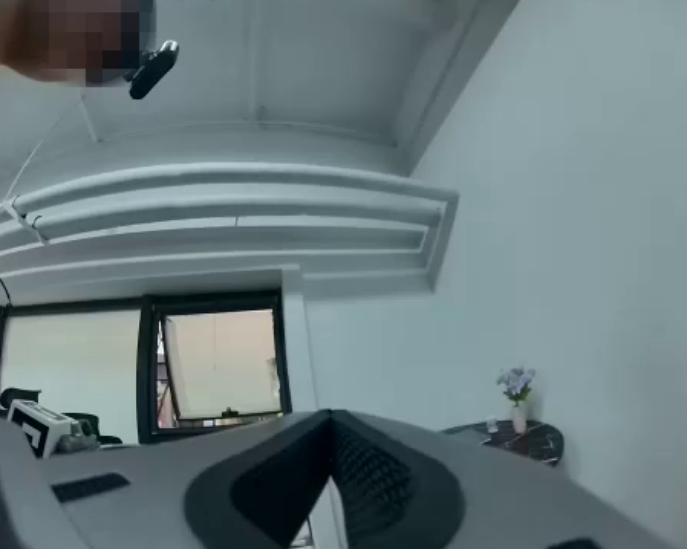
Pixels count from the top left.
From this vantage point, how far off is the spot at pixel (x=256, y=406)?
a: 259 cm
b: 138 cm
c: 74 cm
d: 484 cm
b
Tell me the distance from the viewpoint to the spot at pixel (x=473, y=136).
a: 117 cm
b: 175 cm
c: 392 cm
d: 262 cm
a
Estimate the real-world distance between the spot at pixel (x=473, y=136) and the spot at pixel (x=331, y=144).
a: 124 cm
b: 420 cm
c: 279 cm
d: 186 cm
a
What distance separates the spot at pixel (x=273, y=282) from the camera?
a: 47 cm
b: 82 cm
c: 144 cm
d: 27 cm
c
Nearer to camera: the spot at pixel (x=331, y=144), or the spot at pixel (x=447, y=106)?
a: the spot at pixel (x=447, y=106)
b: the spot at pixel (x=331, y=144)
a
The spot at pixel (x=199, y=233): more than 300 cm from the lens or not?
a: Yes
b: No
b
